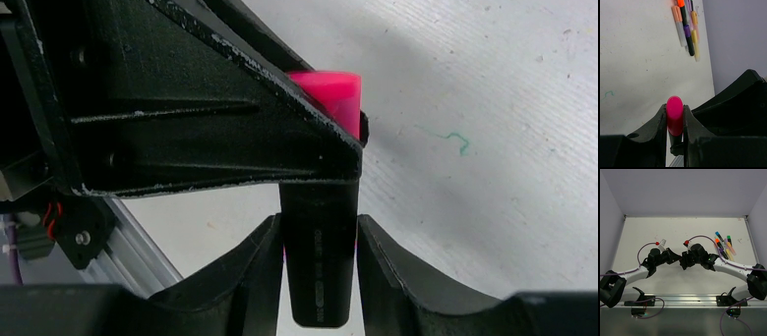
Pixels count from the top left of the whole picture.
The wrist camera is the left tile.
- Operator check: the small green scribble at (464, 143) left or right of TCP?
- Right
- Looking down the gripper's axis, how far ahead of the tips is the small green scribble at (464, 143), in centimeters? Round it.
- 7 centimeters
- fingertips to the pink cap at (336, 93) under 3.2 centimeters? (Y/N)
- N
